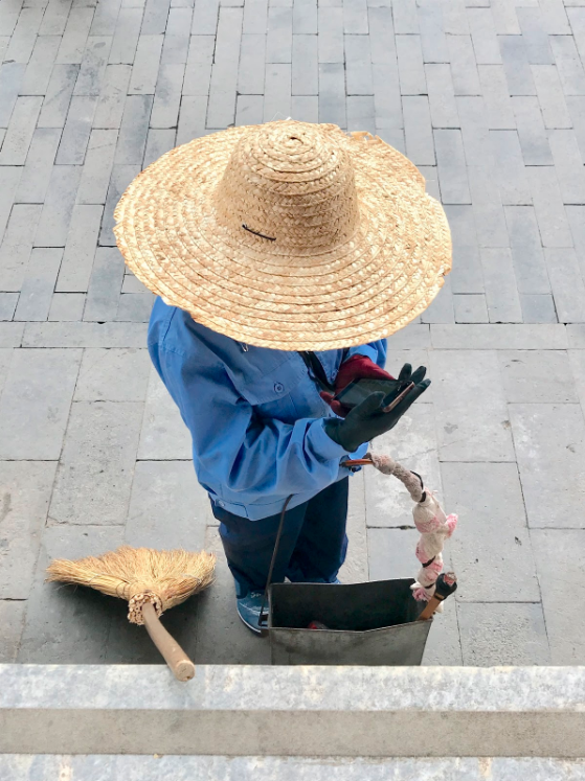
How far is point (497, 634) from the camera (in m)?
3.232
